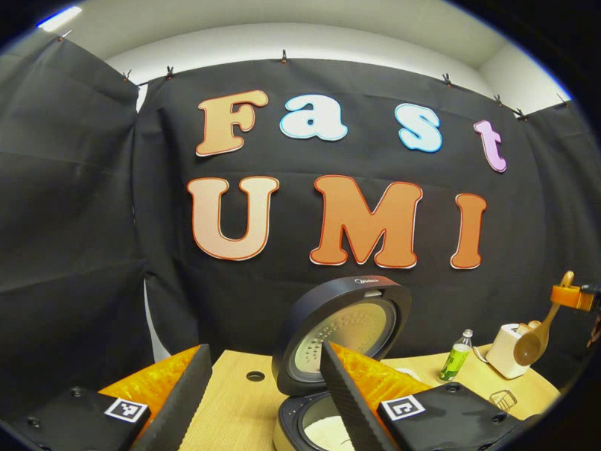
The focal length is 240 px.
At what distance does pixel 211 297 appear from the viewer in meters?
0.834

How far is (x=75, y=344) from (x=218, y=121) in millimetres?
1039

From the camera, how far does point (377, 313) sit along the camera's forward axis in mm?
344

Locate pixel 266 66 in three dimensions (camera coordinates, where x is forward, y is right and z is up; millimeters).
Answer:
(828, -107, 802)

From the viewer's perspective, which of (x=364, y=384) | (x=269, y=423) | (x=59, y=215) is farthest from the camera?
(x=59, y=215)

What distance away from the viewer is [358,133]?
785mm

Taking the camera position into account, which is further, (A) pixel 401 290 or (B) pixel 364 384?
(A) pixel 401 290

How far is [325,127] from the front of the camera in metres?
0.792

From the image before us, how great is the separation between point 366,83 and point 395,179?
18.77 inches

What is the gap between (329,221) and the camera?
0.755 m

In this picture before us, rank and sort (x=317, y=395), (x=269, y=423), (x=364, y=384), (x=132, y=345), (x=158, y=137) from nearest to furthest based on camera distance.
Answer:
1. (x=364, y=384)
2. (x=317, y=395)
3. (x=269, y=423)
4. (x=132, y=345)
5. (x=158, y=137)

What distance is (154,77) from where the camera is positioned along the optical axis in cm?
84.4

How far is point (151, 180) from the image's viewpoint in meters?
0.839

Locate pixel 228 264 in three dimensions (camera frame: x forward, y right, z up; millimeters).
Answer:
(809, -256, -156)

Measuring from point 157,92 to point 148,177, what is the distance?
20.55 inches

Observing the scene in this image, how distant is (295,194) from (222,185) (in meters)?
0.260

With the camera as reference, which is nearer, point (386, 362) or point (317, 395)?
point (317, 395)

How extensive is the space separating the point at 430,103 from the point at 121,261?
1430 mm

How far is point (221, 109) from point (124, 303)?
947 mm

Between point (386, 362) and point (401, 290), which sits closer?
point (401, 290)

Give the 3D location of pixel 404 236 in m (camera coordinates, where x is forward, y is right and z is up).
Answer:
(0.746, 0.352, -0.035)

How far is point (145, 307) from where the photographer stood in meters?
0.805

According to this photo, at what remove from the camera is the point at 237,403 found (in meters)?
0.434
